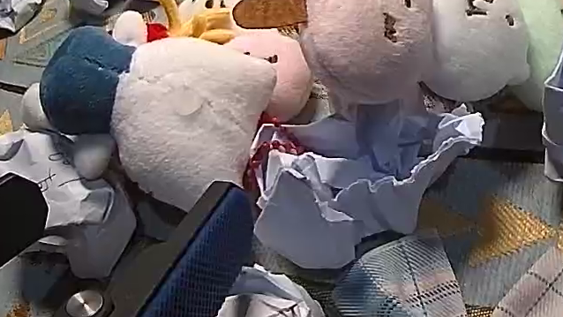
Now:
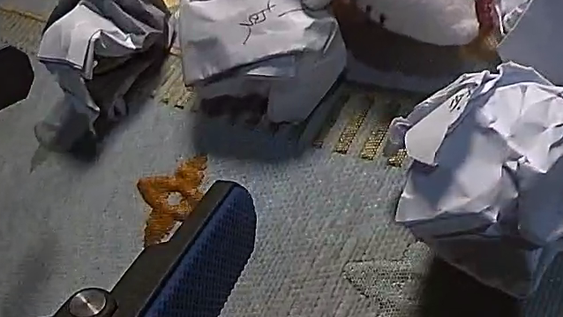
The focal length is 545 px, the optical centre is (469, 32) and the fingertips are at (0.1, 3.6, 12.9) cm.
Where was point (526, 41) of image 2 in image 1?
[277, 226]
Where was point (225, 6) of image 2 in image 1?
[17, 170]
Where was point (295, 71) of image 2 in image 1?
[81, 239]
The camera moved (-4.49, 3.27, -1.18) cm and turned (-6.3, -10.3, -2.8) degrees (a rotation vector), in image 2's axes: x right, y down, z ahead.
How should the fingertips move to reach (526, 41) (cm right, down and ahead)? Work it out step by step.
Same point in image 1: (277, 226)
Lens distortion: too large to triangulate
Depth by eye ≈ 15.6 cm
Right of the camera = (x - centre x) · depth / focal length = (526 - 469) · 15.6 / 545 = 1.6 cm
Down from the camera = (y - centre y) · depth / focal length = (41 - 32) · 15.6 / 545 = 0.3 cm
From the fingertips = (right, down, depth) - fingertips = (1.6, 0.3, 15.6) - (0.1, 3.6, 12.9) = (1.5, -3.3, 2.7) cm
Between the fingers? no
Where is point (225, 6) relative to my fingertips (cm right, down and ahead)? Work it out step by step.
Same point in image 1: (17, 170)
Lens distortion: too large to triangulate
Depth by eye ≈ 17.5 cm
Right of the camera ≈ -8.5 cm
Down from the camera ≈ -0.9 cm
From the fingertips = (right, down, depth) - fingertips = (-8.5, -0.9, 17.5) - (0.1, 3.6, 12.9) = (-8.6, -4.5, 4.6) cm
Between the fingers? no
